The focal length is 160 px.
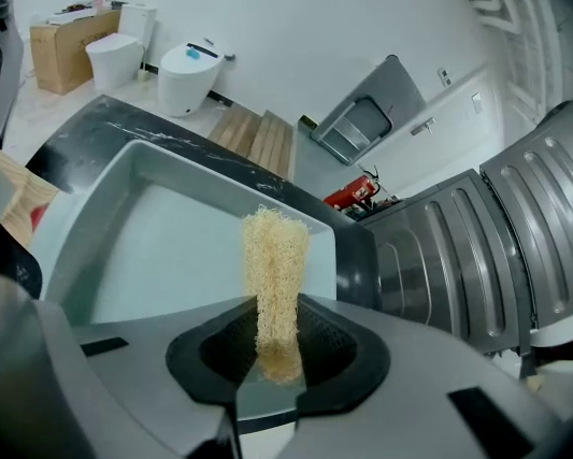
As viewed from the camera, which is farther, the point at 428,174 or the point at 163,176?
the point at 428,174

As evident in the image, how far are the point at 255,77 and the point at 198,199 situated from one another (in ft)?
5.835

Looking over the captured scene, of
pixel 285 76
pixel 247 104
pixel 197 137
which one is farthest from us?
pixel 247 104

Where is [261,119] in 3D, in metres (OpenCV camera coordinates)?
(-0.247, -1.105, 1.415)

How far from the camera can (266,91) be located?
51.07 inches

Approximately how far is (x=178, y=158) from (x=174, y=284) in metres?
0.094

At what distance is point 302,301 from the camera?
0.327ft

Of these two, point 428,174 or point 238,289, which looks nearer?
point 238,289

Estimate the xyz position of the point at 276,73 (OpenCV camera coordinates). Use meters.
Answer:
(-0.083, -1.460, 1.134)

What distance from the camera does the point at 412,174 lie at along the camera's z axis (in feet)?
6.746

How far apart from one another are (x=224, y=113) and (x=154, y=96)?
2.329 feet

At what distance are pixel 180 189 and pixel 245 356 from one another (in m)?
0.136

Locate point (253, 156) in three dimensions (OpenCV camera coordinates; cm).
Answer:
(-25.6, -56.0, 115.4)

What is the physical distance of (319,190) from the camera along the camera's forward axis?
4.453ft

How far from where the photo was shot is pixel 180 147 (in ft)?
0.458

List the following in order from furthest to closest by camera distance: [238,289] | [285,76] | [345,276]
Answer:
1. [285,76]
2. [345,276]
3. [238,289]

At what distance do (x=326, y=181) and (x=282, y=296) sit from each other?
1509 millimetres

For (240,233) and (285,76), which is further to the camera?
(285,76)

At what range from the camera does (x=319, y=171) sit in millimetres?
1474

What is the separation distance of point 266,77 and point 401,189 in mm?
2571

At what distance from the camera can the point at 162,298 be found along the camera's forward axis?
0.096 metres

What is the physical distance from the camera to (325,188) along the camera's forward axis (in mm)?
1415

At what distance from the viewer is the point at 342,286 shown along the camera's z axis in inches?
8.52
